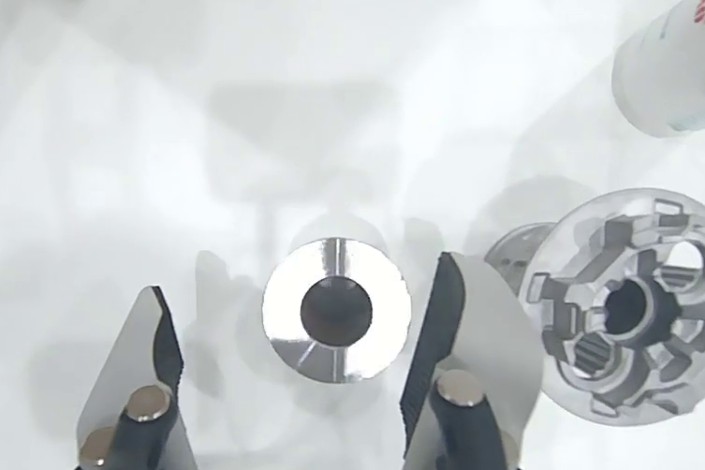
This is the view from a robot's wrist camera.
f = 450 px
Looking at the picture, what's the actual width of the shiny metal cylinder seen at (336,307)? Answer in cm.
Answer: Around 3.9 centimetres.
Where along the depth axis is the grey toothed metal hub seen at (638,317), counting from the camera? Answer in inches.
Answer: Around 4.5 inches.
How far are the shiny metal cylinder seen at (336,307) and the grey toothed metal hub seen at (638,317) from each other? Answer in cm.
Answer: Around 7.8 centimetres.
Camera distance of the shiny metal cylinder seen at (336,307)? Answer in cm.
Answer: Around 12.1 centimetres.
